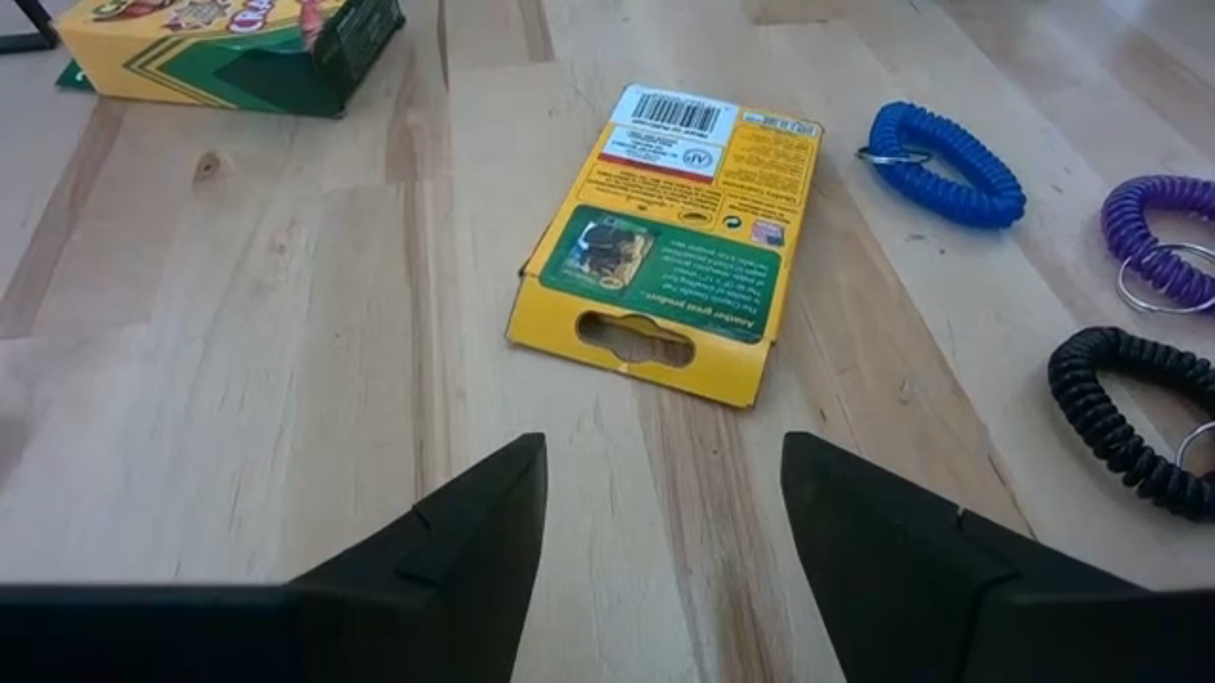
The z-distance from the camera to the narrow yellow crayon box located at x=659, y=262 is 7 inches.
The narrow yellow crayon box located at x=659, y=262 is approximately 3 inches in width.
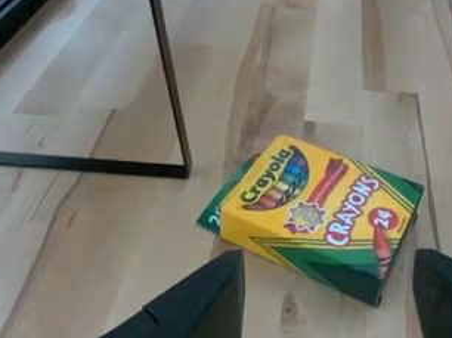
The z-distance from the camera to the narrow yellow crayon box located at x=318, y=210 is 10 inches.
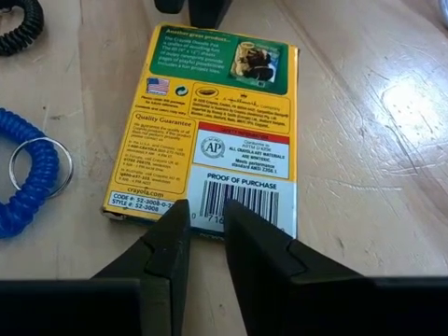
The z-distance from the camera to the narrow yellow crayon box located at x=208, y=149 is 5 inches.
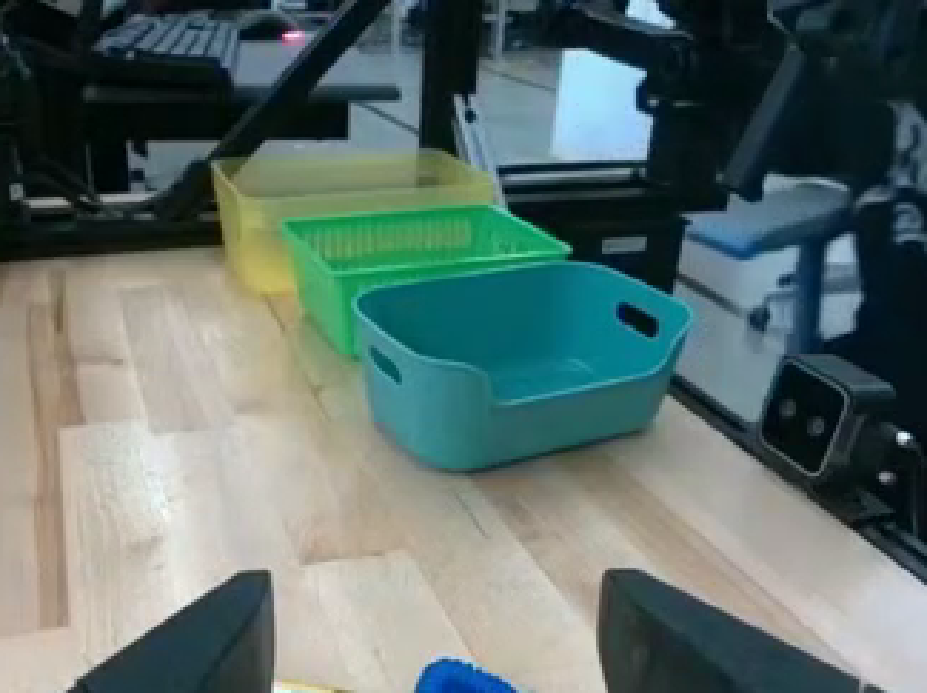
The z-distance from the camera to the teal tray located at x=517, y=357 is 20 inches.
